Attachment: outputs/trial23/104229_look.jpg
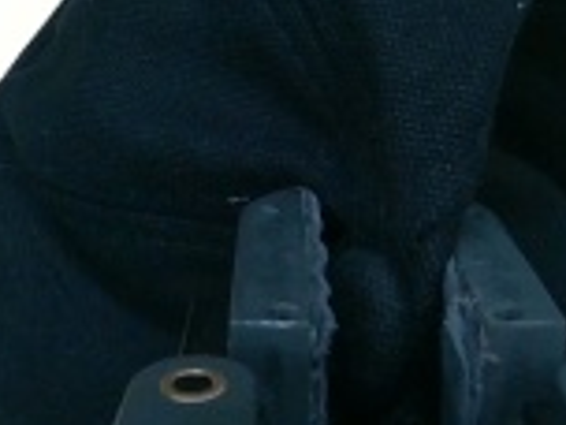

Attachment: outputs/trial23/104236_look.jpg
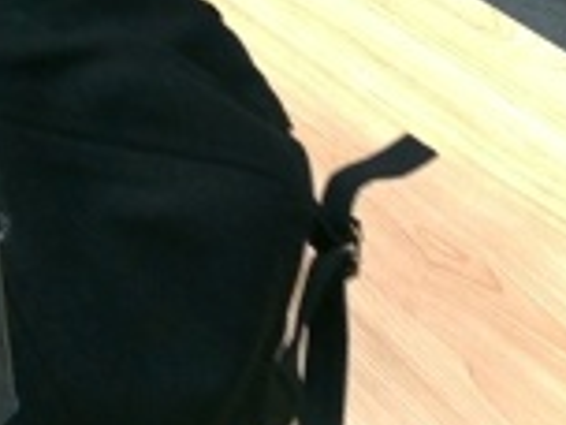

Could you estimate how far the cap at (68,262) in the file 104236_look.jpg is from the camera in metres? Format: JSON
{"result_m": 0.212}
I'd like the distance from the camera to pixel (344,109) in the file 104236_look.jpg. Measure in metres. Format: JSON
{"result_m": 0.528}
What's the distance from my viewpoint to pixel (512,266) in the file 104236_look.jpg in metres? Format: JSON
{"result_m": 0.461}
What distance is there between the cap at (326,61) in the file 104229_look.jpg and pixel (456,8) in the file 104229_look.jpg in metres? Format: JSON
{"result_m": 0.018}
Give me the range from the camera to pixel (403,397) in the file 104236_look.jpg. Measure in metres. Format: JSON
{"result_m": 0.415}
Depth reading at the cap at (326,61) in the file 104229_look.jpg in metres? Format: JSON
{"result_m": 0.105}
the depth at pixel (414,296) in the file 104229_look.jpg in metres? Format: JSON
{"result_m": 0.091}
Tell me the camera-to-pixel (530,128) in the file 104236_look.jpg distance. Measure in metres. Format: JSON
{"result_m": 0.521}
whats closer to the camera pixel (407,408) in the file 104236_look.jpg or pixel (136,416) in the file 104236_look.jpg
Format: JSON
{"result": "pixel (136,416) in the file 104236_look.jpg"}
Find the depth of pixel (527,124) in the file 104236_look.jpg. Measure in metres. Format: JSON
{"result_m": 0.524}
